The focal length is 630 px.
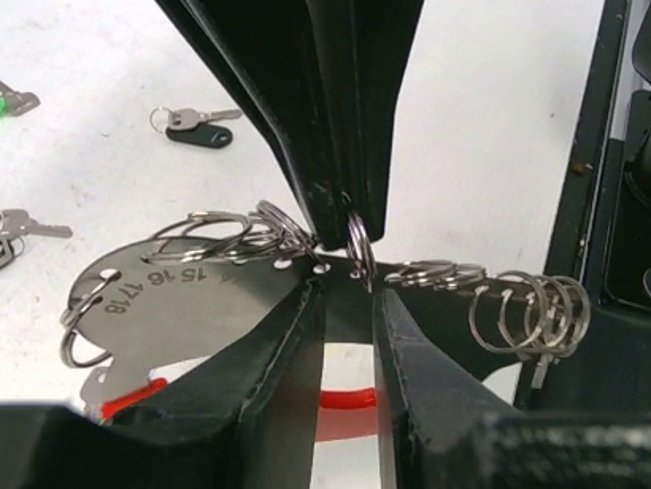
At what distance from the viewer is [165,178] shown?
1.379 feet

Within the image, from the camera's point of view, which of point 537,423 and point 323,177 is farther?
point 323,177

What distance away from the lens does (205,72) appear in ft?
1.60

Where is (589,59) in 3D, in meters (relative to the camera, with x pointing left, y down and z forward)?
(-0.213, -0.149, 0.485)

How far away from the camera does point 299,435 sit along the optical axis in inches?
4.30

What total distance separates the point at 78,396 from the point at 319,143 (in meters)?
0.26

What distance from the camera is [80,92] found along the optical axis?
47.8 centimetres

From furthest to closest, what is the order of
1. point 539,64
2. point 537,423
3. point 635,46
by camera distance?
point 539,64 > point 635,46 > point 537,423

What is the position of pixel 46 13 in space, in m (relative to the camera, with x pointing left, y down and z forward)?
(0.240, -0.200, 0.546)

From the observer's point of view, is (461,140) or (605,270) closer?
(605,270)

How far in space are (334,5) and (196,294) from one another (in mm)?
83

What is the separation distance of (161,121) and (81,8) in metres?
0.18

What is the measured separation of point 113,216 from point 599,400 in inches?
11.99

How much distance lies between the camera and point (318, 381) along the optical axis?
139 mm

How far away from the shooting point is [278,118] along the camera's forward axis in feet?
0.36

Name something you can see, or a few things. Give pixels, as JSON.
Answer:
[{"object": "keyring", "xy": [181, 292]}]

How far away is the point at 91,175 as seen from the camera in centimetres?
42.5

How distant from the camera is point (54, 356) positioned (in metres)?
0.34
